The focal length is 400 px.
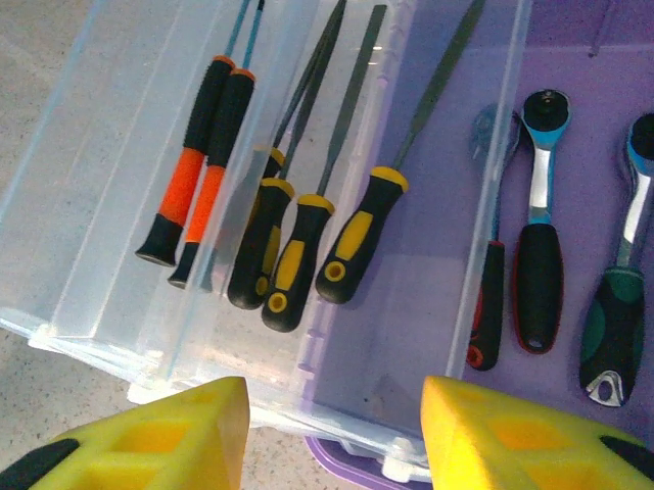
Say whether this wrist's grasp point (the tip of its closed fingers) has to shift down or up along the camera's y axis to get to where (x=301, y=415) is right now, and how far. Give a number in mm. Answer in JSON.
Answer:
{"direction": "down", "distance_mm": 26}

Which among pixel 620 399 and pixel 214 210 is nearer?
pixel 214 210

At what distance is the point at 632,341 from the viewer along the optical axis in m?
0.179

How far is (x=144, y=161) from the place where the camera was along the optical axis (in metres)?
0.176

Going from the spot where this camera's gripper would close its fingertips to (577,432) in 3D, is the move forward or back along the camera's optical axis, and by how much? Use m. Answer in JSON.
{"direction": "back", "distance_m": 0.029}

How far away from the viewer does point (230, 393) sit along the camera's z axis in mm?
81

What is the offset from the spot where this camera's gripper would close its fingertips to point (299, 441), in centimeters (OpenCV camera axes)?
(-1.8, 7.9, 14.2)

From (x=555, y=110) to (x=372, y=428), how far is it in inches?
7.71

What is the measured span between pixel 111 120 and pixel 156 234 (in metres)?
0.287

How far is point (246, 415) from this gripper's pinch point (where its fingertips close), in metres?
0.021

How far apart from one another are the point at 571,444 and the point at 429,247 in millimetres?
184

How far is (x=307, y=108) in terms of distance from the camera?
7.99 inches

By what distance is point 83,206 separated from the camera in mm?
357

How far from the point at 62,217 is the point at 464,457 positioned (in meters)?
0.403

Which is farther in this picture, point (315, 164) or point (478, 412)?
point (315, 164)

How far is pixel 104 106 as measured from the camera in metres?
0.388

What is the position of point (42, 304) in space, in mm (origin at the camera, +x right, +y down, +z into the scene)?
(-245, 48, 339)

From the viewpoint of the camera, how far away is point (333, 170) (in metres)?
0.187

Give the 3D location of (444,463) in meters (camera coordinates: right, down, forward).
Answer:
(0.023, 0.042, 0.077)

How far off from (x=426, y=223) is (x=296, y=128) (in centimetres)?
9.9

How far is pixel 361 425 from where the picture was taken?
0.148 metres

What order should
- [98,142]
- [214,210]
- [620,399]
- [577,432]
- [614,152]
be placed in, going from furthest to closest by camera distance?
[98,142], [614,152], [620,399], [214,210], [577,432]

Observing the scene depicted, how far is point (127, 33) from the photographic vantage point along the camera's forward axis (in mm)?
411

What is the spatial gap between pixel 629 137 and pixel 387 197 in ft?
0.461

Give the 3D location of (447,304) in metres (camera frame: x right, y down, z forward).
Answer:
(0.068, 0.032, 0.228)

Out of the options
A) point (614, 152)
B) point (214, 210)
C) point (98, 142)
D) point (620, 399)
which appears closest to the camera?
point (214, 210)

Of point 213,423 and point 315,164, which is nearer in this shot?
point 213,423
